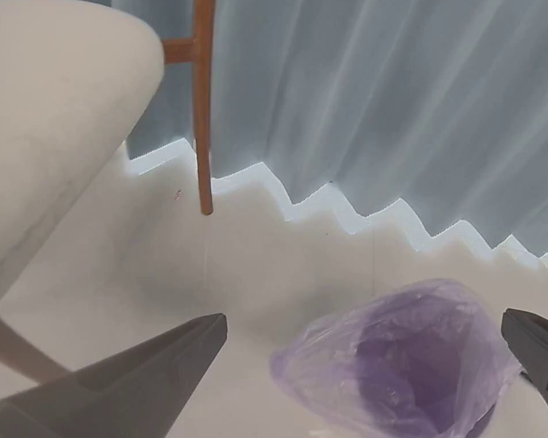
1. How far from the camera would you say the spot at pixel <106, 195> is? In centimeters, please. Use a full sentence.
The depth of the spot at pixel <106, 195> is 69.0cm.
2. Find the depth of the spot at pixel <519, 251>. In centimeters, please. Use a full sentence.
The spot at pixel <519, 251> appears at a camera distance of 76.3cm.
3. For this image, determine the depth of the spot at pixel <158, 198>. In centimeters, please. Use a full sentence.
Along the camera's viewing axis, the spot at pixel <158, 198> is 70.9cm out.
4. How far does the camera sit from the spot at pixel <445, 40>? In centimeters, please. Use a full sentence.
Measured from the camera, the spot at pixel <445, 40> is 38.4cm away.
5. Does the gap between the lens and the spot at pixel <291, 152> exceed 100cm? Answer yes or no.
No
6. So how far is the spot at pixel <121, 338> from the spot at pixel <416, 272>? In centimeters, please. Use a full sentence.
The 3D distance between the spot at pixel <121, 338> and the spot at pixel <416, 272> comes to 65.1cm.
